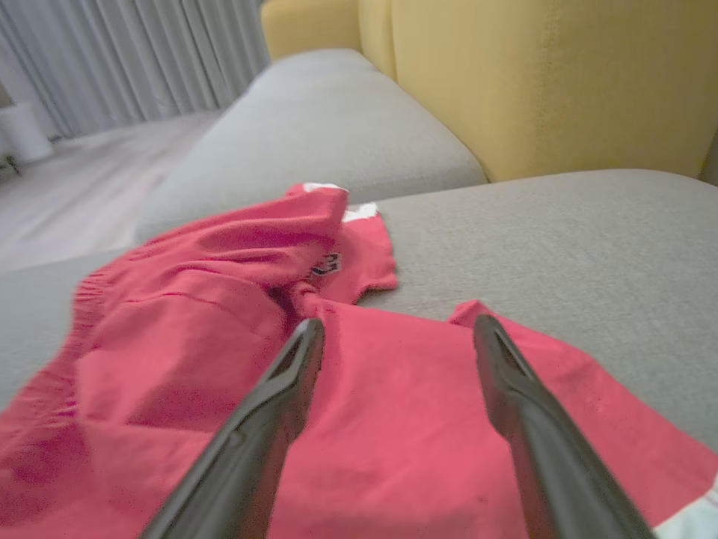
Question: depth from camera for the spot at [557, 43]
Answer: It's roughly 42.9 cm from the lens.

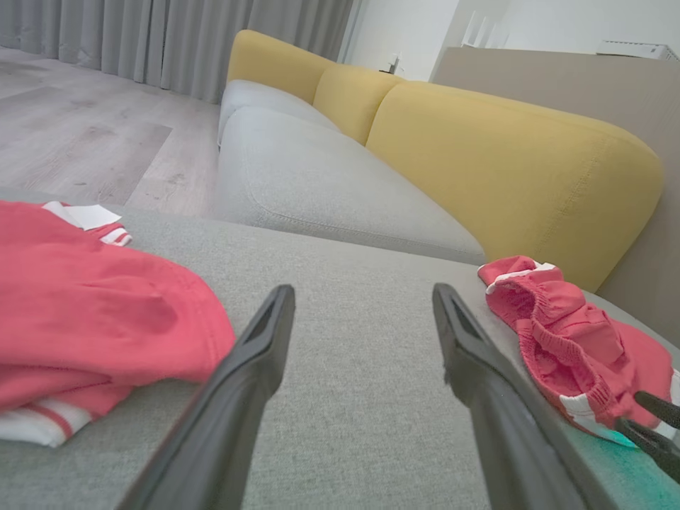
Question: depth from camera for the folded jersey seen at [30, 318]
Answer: It's roughly 15.6 cm from the lens.

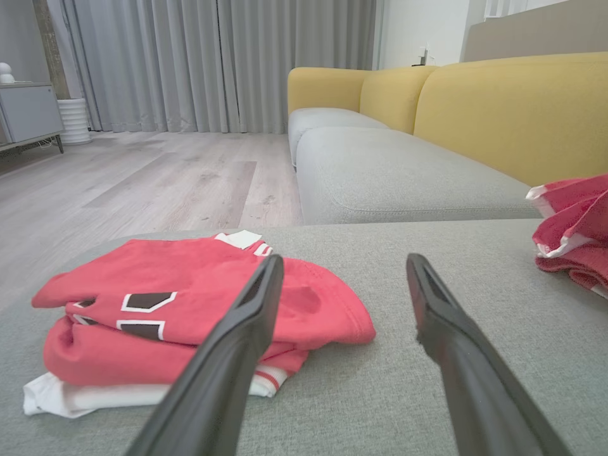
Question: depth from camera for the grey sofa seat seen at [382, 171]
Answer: It's roughly 74.7 cm from the lens.

